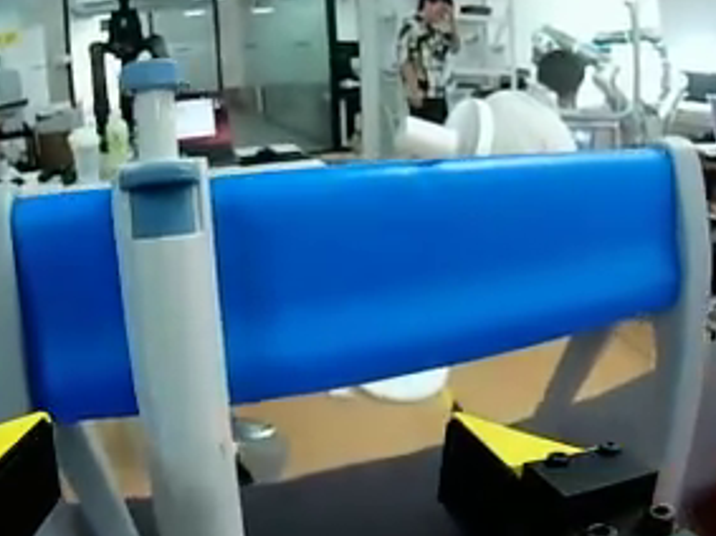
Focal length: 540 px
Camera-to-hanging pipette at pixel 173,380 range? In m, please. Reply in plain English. Depth: 0.12 metres.
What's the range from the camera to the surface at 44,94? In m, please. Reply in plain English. The surface at 44,94 sits about 4.67 metres away.
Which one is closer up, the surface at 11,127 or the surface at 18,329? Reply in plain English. Should be the surface at 18,329.
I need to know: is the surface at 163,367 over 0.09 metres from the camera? Yep
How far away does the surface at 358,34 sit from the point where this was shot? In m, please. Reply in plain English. That's 4.77 metres.
